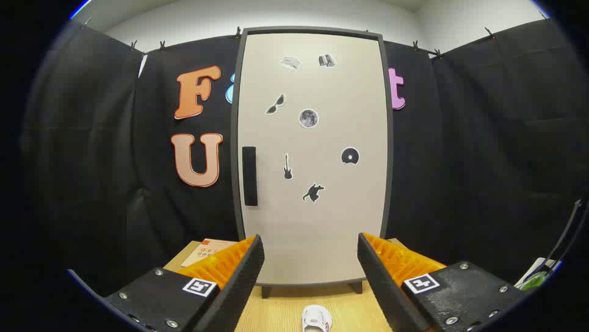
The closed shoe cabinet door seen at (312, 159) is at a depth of 16.0 in.
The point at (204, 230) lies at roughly 40.3 in from the camera.
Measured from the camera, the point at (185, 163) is 37.6 in away.
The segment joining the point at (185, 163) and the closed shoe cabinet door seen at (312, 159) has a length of 32.4 in.
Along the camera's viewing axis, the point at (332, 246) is 17.2 in out.
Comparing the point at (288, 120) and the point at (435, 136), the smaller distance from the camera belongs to the point at (288, 120).
